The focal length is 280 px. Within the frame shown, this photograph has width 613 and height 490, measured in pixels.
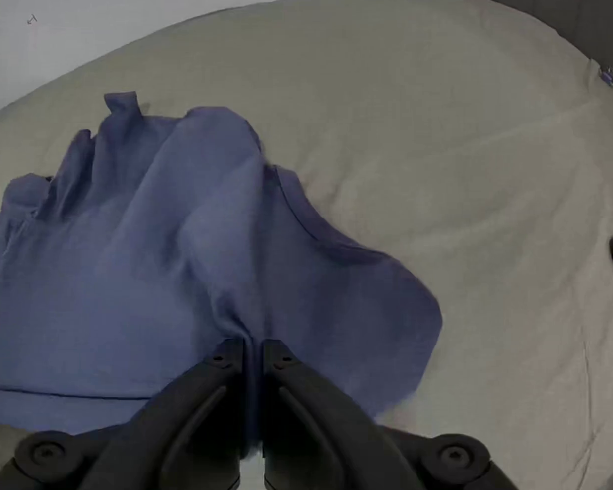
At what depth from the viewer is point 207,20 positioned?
0.597 m

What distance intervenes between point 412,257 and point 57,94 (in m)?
0.919

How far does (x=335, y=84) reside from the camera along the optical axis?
0.316 m

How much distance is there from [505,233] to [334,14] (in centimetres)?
58.0

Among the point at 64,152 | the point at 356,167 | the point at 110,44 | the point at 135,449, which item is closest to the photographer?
the point at 135,449

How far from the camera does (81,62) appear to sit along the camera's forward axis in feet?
2.153

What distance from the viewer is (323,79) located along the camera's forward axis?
323 millimetres

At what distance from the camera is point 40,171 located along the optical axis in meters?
0.290

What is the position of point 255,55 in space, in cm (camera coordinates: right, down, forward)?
(-7.2, -30.6, 38.3)

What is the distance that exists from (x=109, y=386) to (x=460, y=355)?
250mm

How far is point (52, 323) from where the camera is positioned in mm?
176

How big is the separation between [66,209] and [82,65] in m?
0.904

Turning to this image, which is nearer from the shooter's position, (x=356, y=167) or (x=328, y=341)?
(x=328, y=341)

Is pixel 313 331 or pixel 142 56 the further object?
pixel 142 56

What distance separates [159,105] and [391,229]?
1.147 feet

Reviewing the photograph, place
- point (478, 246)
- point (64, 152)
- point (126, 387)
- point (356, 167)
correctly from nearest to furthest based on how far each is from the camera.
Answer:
point (126, 387) < point (478, 246) < point (356, 167) < point (64, 152)

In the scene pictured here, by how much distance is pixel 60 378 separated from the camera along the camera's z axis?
0.157 metres

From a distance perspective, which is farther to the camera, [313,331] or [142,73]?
[142,73]

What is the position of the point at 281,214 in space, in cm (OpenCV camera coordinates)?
(-1.8, -2.3, 21.1)

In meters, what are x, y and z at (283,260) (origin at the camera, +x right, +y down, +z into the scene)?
(-0.016, 0.011, 0.194)

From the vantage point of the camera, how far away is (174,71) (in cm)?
39.4

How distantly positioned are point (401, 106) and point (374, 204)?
0.144 metres

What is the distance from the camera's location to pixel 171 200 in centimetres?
20.8
